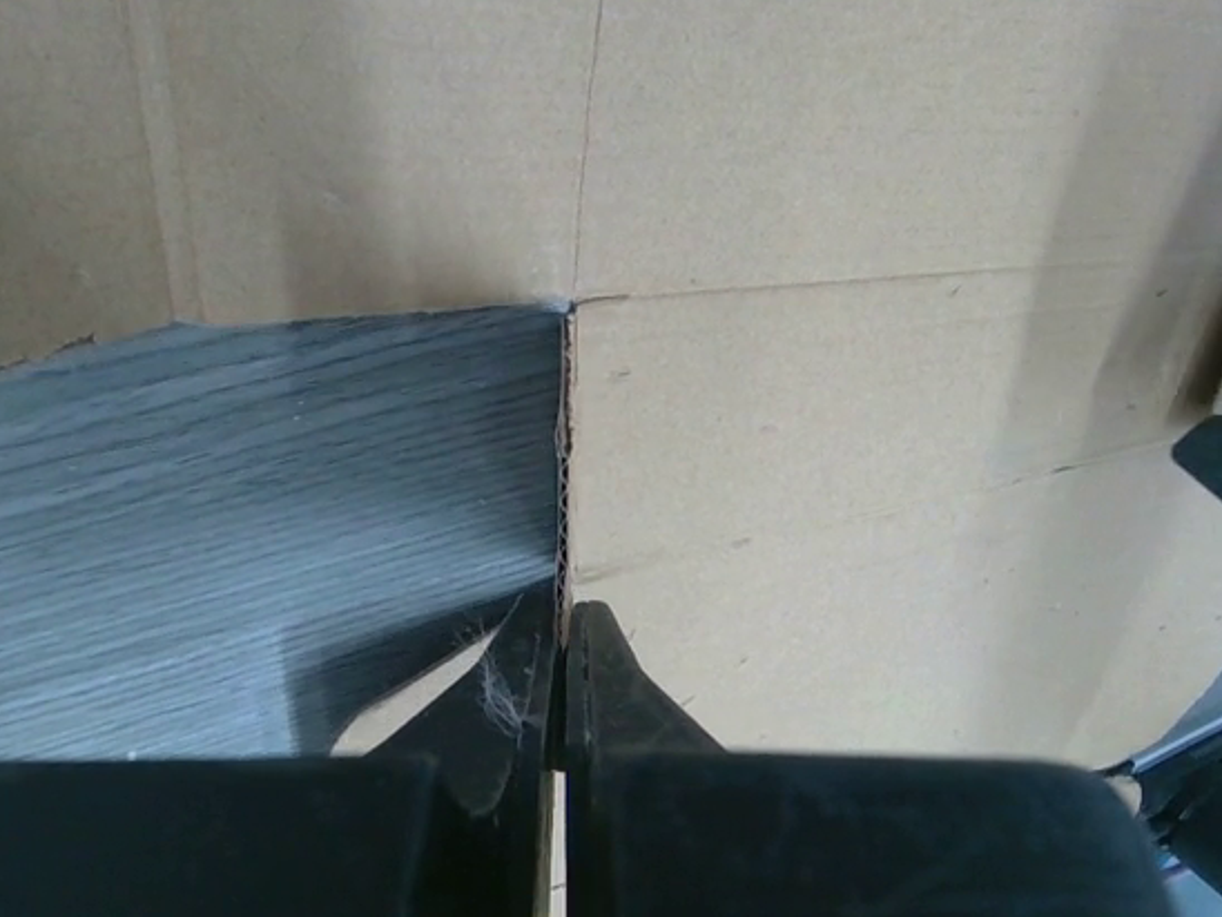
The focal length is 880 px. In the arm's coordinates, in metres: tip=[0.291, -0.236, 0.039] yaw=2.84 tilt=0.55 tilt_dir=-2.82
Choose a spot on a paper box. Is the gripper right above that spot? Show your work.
Paper box: pixel (852, 413)
Where the gripper would land: (489, 524)
Error right in the image ≈ 0.087 m
Error up in the image ≈ 0.006 m
Image right, in the arm's axes = (cos(yaw), sin(yaw)) = (cos(2.84), sin(2.84)) = (-0.955, 0.297)
Image up, in the arm's axes = (-sin(yaw), cos(yaw)) = (-0.297, -0.955)
Move = error right × image right + error up × image up = 0.087 × (-0.955, 0.297) + 0.006 × (-0.297, -0.955) = (-0.085, 0.020) m
Goal = tip + move = (0.291, -0.236) + (-0.085, 0.020) = (0.206, -0.216) m
Length of the move = √((-0.085)² + 0.020²) = 0.087 m
Lined up (within 0.02 m)? 0.087 ≥ 0.02, so no
